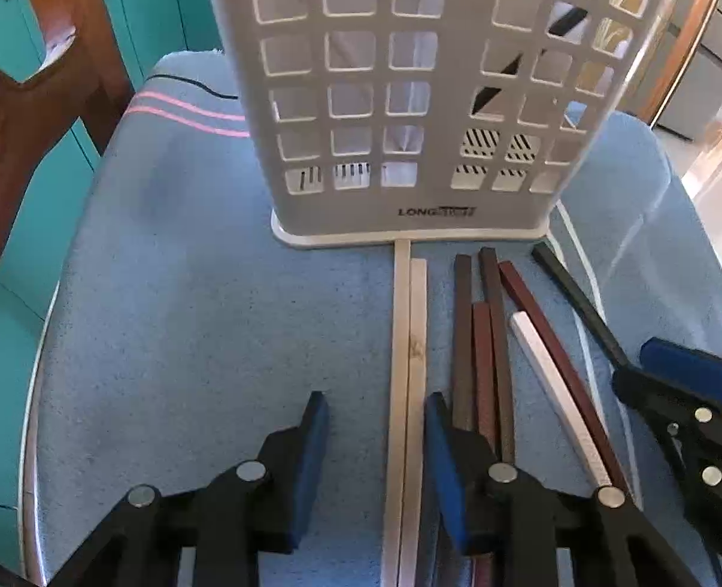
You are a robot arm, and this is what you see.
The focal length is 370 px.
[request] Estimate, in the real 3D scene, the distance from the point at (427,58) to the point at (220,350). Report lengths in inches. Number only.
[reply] 4.8
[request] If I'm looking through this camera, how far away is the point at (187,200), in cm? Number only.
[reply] 16.6
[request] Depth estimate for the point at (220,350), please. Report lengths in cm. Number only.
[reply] 13.3
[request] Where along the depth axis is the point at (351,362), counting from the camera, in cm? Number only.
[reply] 13.3
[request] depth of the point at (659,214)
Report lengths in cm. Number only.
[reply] 16.8
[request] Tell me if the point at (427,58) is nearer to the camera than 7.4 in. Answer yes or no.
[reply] yes
